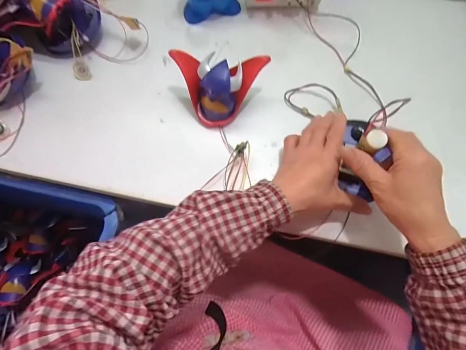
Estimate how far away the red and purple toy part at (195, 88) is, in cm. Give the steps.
Edge pixels: (170, 57), (270, 57)
Real size ≈ 14.1 cm
Size in the image = 270 - 170 = 100 px
Focal length ≈ 290 px
Depth = focal length · real size / size in the image = 290 · 14.1 / 100 = 40.9 cm
